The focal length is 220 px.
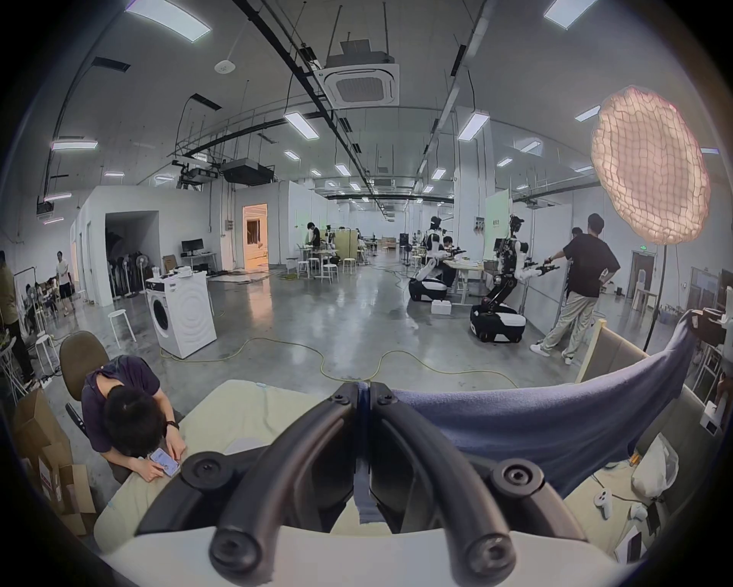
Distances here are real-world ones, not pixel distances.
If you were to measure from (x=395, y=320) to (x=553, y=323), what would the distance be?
2.206 meters

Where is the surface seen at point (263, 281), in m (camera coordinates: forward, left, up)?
(5.143, 2.665, 0.318)

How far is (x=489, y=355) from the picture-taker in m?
2.042

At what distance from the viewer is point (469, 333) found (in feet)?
8.480

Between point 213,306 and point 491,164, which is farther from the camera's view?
point 491,164

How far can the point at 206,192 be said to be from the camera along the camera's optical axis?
5.269 m

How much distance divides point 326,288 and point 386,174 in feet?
15.876

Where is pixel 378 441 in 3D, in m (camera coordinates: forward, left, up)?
(0.079, -0.005, -0.064)

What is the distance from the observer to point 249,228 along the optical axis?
20.799 ft

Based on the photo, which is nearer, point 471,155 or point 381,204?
point 471,155

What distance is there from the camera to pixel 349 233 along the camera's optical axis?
6385mm

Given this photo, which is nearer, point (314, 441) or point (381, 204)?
point (314, 441)

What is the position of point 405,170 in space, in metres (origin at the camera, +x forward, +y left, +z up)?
(6.669, -1.342, 4.300)

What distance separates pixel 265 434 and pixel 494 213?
4352 millimetres

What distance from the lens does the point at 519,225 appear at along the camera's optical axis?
6.818 ft

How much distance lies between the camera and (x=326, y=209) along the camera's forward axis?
21.818ft

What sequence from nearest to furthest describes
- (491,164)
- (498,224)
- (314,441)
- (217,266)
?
(314,441) → (498,224) → (491,164) → (217,266)

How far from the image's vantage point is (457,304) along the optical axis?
3.636m

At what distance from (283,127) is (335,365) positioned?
20.851 ft

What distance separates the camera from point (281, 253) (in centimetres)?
642.2

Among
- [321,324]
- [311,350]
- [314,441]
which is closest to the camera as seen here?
[314,441]

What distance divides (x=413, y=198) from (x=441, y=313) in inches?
175.46

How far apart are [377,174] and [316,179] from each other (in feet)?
7.053
